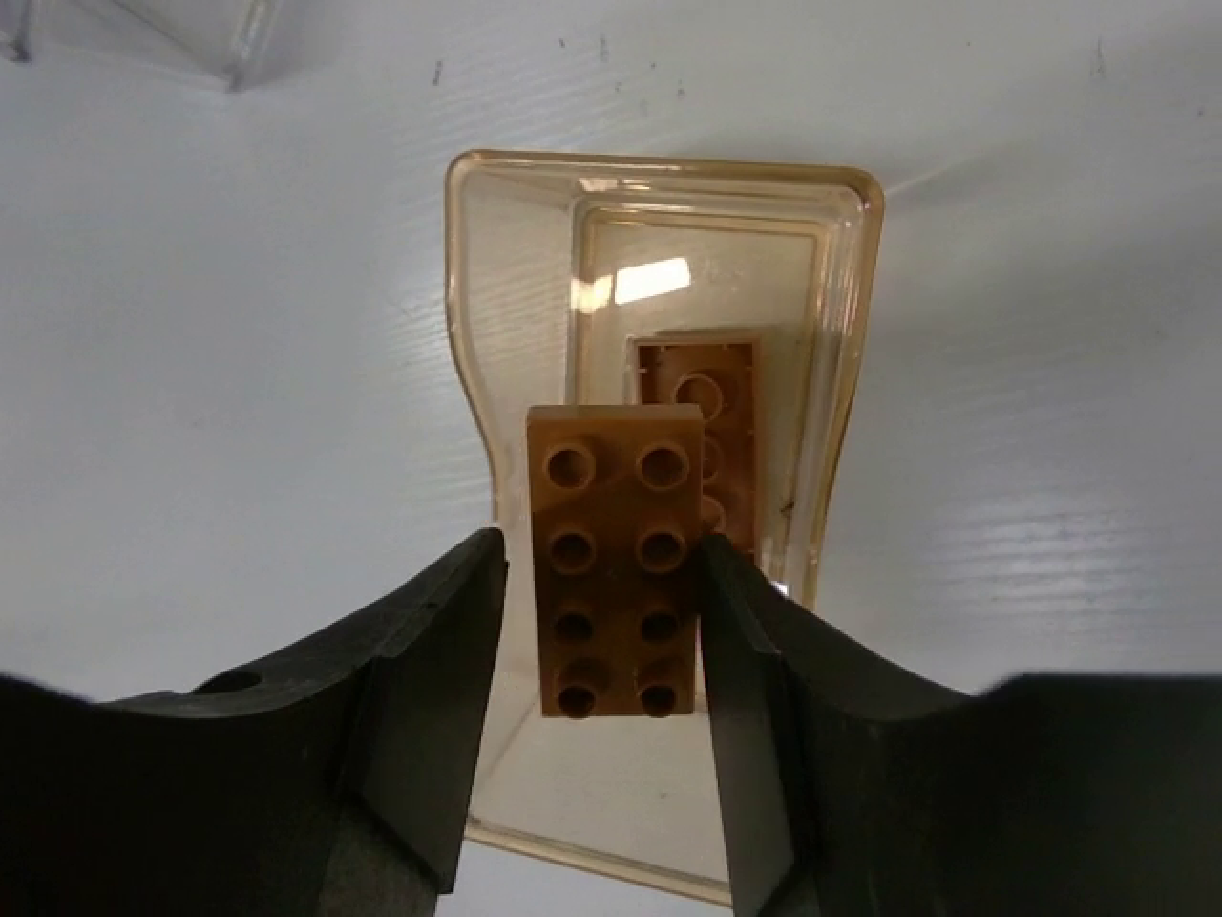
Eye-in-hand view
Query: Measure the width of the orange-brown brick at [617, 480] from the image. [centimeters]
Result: 2.8
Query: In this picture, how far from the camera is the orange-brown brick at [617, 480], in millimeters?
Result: 132
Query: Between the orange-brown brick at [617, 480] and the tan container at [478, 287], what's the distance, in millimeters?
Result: 106
